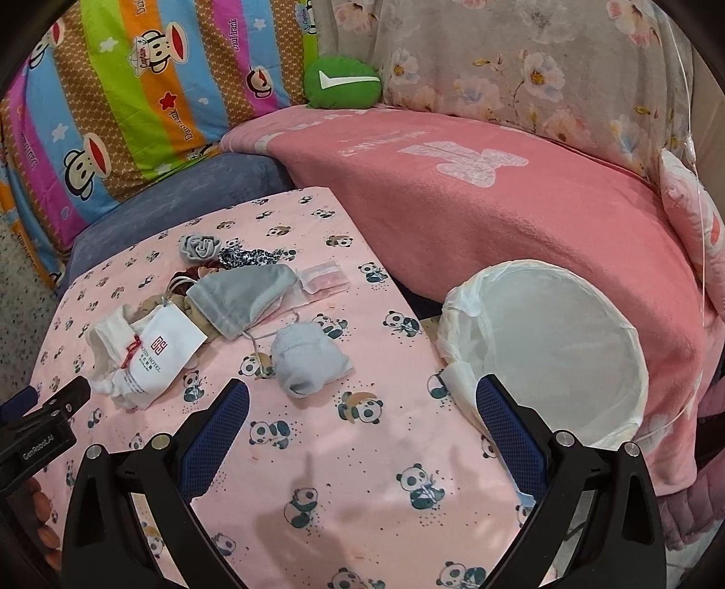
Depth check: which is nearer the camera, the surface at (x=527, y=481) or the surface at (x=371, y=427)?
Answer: Weighing the surface at (x=527, y=481) against the surface at (x=371, y=427) for camera distance, the nearer is the surface at (x=527, y=481).
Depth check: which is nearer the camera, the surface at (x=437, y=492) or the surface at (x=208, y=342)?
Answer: Weighing the surface at (x=437, y=492) against the surface at (x=208, y=342) for camera distance, the nearer is the surface at (x=437, y=492).
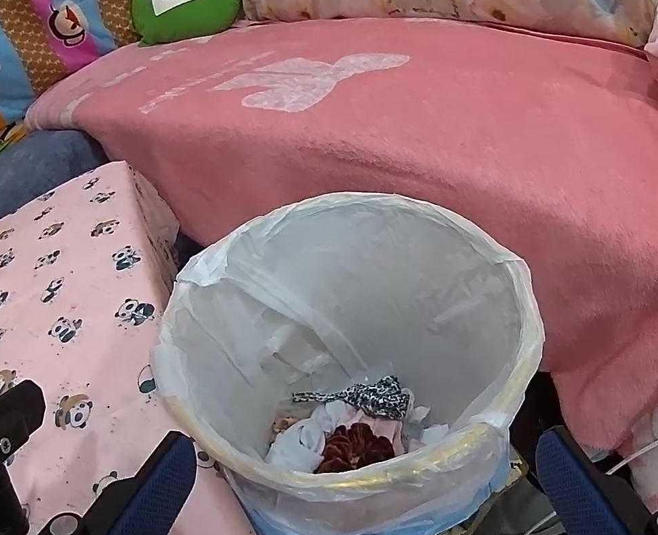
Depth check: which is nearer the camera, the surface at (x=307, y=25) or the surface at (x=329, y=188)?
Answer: Weighing the surface at (x=307, y=25) against the surface at (x=329, y=188) for camera distance, the nearer is the surface at (x=329, y=188).
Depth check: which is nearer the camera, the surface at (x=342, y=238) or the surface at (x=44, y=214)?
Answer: Weighing the surface at (x=342, y=238) against the surface at (x=44, y=214) for camera distance, the nearer is the surface at (x=342, y=238).
